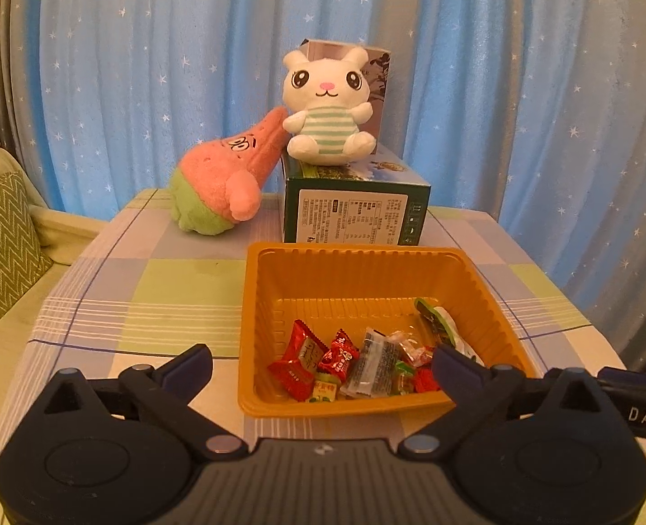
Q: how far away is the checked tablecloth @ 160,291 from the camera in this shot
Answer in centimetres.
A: 40.1 cm
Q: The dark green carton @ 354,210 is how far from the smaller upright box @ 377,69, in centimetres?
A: 24.4 cm
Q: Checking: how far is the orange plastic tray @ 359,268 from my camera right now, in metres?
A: 0.404 m
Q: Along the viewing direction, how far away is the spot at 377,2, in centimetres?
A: 53.0 cm
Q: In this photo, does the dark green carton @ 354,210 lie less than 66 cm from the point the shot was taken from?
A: yes
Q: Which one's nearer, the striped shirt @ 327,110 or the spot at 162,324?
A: the spot at 162,324
